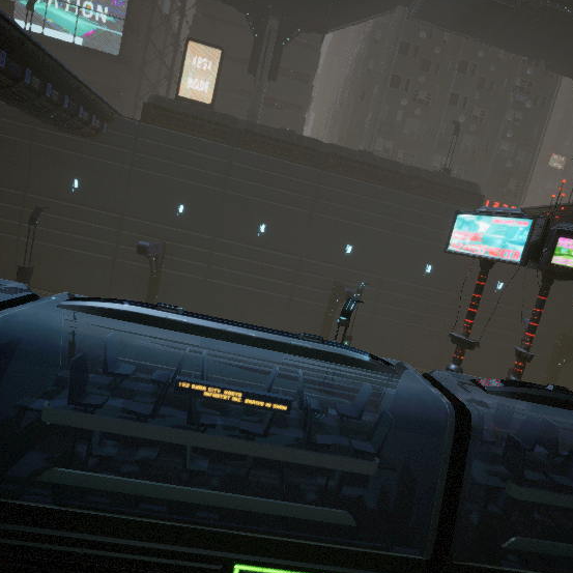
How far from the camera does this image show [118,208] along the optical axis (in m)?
21.6

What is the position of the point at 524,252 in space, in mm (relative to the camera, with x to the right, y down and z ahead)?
(7233, -1049, 9946)

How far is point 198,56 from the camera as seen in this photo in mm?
29910

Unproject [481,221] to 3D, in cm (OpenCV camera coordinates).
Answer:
(659, -222, 1107)

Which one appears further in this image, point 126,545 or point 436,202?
point 436,202

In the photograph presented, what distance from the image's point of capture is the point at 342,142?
36865 millimetres

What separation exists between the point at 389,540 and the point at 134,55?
39621 mm

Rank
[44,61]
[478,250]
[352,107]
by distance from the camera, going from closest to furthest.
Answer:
[478,250]
[44,61]
[352,107]

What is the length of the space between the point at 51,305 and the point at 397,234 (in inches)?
822

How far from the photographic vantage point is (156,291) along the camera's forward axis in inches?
873

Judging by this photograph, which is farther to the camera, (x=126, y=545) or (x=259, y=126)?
(x=259, y=126)

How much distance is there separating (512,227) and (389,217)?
13.0 meters

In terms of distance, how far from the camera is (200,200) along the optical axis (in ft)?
71.7

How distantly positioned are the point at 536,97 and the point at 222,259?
36.6m

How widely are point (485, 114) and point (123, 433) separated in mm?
41283

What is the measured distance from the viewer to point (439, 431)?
242 inches

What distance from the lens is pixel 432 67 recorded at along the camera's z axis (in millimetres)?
32055

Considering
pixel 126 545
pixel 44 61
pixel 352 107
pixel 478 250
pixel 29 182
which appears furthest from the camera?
pixel 352 107

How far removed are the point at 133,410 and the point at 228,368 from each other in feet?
37.1

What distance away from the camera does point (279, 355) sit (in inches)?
302

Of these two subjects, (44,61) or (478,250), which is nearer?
(478,250)

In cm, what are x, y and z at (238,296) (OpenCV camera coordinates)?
(-326, 68, 2285)

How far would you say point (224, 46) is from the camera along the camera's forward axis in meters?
29.9
